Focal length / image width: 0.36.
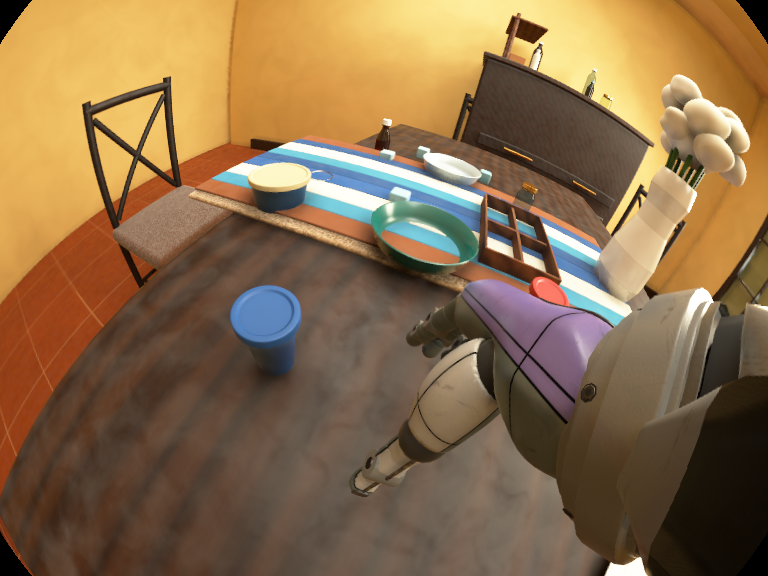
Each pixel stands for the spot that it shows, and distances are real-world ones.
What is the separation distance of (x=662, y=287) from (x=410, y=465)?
12.561 feet

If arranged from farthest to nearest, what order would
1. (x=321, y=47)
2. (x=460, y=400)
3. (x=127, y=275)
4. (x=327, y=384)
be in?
1. (x=321, y=47)
2. (x=127, y=275)
3. (x=327, y=384)
4. (x=460, y=400)

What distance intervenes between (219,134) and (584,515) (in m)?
3.84

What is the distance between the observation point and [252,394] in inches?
8.49

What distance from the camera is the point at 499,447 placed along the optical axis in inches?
8.62

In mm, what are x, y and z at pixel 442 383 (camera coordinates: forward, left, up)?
(87, -20, -32)

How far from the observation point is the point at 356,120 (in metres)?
2.26

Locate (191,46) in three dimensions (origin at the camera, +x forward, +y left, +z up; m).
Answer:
(1.495, 1.955, 2.453)

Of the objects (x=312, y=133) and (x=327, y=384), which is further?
(x=312, y=133)

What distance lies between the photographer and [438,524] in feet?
0.53

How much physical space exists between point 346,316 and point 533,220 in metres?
0.49

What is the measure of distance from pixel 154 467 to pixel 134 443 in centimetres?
3.2

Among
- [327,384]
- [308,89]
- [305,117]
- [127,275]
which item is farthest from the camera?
[305,117]

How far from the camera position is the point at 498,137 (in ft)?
4.80

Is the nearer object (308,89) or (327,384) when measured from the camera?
(327,384)

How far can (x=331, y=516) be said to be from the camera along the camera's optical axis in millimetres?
157

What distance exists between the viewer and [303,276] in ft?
1.09

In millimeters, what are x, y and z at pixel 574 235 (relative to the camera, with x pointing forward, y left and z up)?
(598, -506, 140)

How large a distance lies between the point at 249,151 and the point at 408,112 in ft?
6.08

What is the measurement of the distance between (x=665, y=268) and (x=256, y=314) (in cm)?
374.1

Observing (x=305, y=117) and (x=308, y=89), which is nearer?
(x=308, y=89)

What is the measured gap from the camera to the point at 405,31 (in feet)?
5.17

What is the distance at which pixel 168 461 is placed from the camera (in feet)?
0.48
